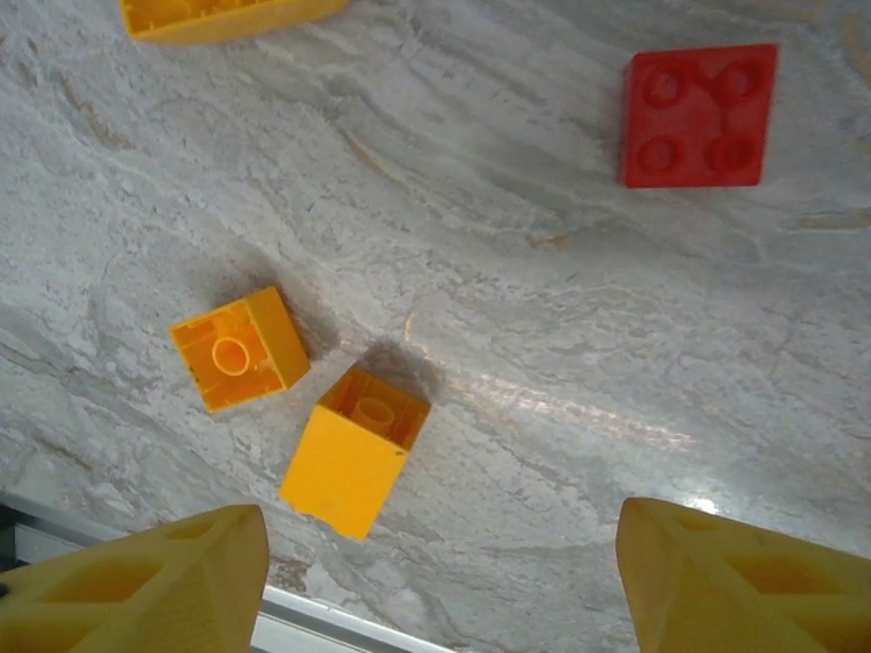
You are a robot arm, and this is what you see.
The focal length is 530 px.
A horizontal scan of the image sees the orange cube brick at (238,348) before the red square brick at (702,116). At which edge, right or left, does the scan finish?
Right
Sweeping your eyes left to right across the picture, which one do you see second, the orange cube brick at (238,348) or the red square brick at (702,116)?
The red square brick
If the picture loses rows of pixels from its bottom, does the yellow brick at (351,453) outlast the red square brick at (702,116)?
No
